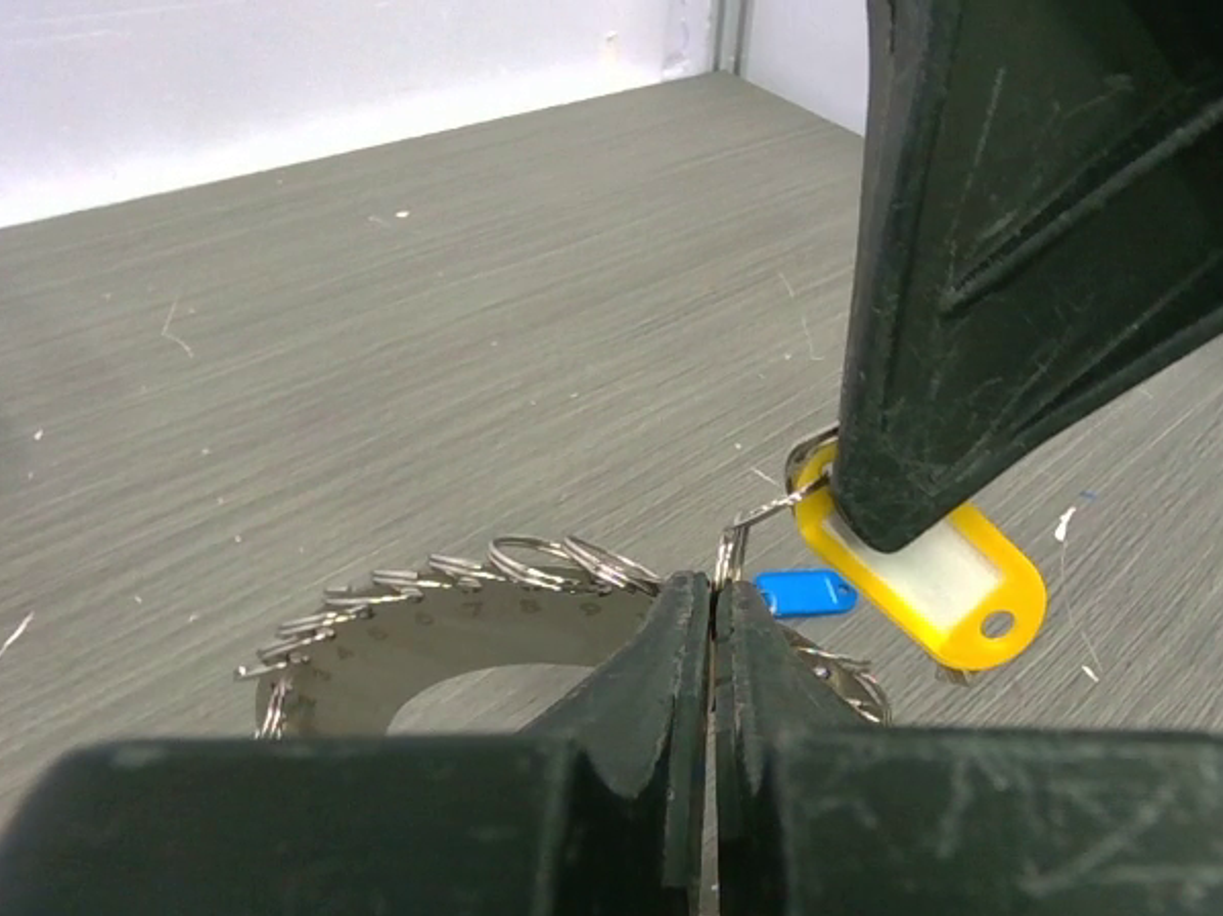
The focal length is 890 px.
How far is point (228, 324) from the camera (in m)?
0.48
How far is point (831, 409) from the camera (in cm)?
47.8
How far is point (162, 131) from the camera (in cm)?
58.3
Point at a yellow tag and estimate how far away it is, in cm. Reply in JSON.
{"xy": [956, 587], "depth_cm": 13.7}
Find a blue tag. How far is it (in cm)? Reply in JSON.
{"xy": [804, 591], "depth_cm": 37.7}
